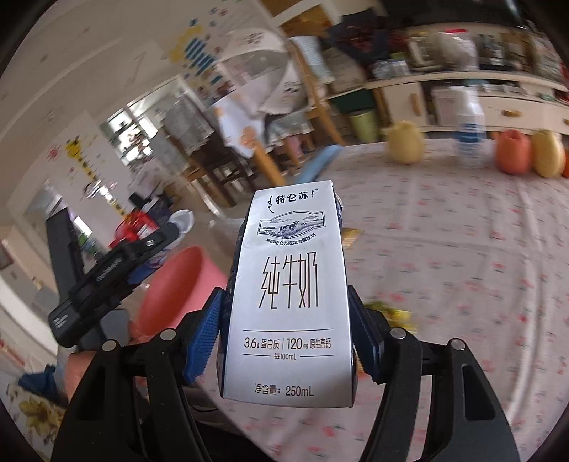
less depth (the surface at (298, 127) vs the surface at (254, 107)) - The surface at (254, 107).
the surface at (458, 249) depth estimate - 200 mm.
Euclidean distance the surface at (254, 107) to the surface at (458, 249) - 1257 mm.
closer to viewer the surface at (131, 113) vs the surface at (350, 349) - The surface at (350, 349).
more distant of the surface at (269, 393) / the surface at (149, 195) - The surface at (149, 195).
